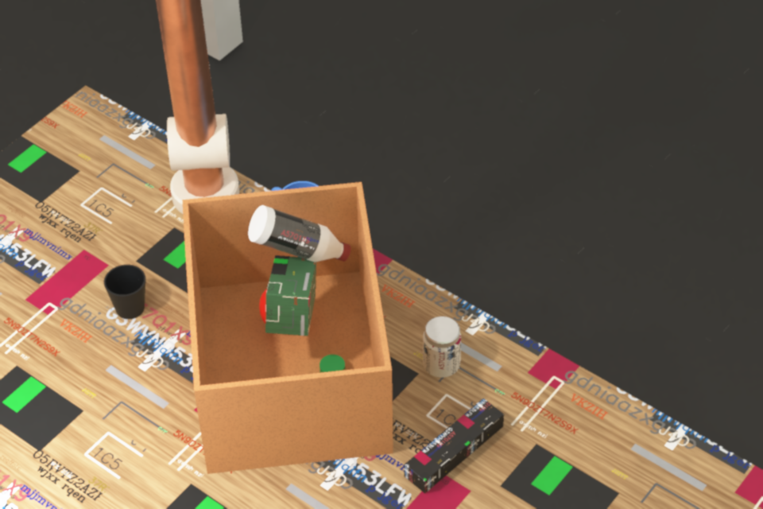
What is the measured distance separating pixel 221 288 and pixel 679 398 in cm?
123.5

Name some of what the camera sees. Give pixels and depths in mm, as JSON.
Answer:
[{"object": "jar", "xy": [441, 347], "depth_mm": 2777}, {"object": "bottle", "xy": [296, 235], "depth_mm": 2747}]

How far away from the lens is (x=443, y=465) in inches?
105.48

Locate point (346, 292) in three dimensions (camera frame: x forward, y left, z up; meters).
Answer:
(2.964, 0.060, -0.066)

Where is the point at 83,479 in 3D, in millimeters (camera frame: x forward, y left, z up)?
(2714, 476, -361)

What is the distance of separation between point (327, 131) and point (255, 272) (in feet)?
4.565

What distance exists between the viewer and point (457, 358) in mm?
2815

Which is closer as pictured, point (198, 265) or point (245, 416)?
point (245, 416)

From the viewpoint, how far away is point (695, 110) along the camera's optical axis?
4.339 metres

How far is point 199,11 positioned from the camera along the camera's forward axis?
274.5 cm

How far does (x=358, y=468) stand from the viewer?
2.722 m

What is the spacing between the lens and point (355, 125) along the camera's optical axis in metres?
4.321

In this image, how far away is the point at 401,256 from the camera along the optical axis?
4023 millimetres

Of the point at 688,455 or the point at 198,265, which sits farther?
the point at 198,265

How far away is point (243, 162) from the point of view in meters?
4.238

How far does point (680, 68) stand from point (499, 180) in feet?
2.088

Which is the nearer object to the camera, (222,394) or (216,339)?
(222,394)

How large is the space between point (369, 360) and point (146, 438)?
39.4 centimetres
